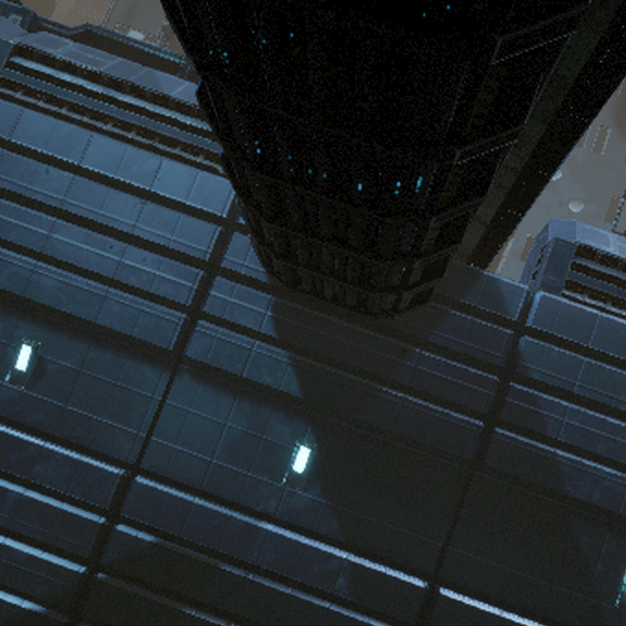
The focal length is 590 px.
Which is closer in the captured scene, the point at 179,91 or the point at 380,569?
the point at 380,569

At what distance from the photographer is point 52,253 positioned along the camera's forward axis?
12.0m

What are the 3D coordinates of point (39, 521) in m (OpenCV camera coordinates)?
(-5.03, 3.91, 10.61)

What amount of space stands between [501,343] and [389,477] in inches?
132

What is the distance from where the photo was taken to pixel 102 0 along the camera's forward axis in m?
70.5

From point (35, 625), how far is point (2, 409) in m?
4.07

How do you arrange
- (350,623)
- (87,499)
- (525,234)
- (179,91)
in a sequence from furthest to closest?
(525,234) > (179,91) > (87,499) > (350,623)

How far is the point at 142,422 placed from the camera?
1126cm

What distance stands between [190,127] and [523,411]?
8907 millimetres

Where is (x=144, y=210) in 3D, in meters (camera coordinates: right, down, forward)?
(-3.25, -1.85, 12.21)

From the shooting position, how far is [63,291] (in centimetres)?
1182

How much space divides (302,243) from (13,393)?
6.75m

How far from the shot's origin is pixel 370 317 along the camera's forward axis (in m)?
10.7

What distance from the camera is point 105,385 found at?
11490mm

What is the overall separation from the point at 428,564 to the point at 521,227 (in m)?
20.1

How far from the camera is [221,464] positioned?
1096 cm

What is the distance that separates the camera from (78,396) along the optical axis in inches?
451

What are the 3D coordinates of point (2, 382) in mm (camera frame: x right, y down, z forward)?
(-5943, 1429, 11589)

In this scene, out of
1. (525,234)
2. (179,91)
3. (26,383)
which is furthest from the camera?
(525,234)

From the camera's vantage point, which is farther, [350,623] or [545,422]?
[545,422]

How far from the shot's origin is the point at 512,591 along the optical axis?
1006 centimetres

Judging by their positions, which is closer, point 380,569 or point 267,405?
point 380,569

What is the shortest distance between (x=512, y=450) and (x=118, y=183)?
9.24 meters
